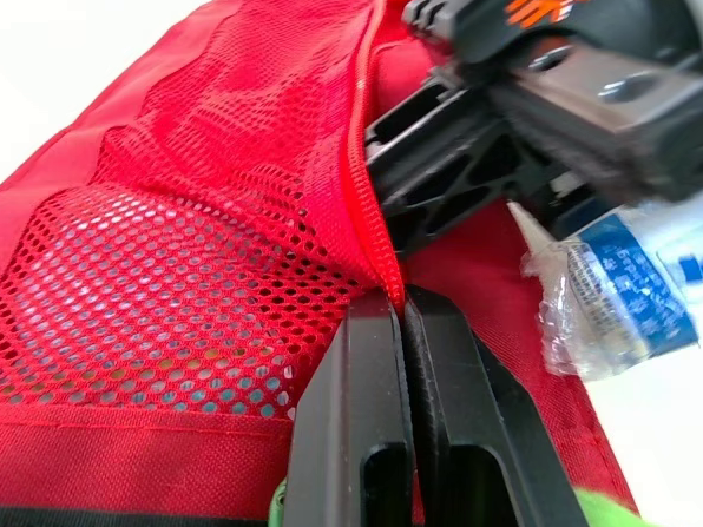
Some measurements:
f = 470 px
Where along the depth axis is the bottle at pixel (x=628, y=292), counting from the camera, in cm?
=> 10.2 centimeters
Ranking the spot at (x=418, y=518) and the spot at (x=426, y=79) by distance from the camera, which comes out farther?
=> the spot at (x=426, y=79)
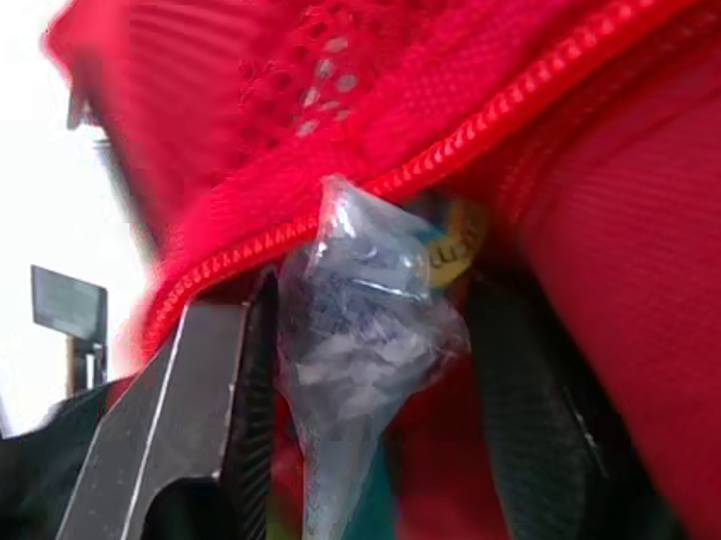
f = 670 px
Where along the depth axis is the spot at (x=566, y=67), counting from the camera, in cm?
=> 5.9 centimeters
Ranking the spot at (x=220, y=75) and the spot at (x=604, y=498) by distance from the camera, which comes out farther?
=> the spot at (x=220, y=75)
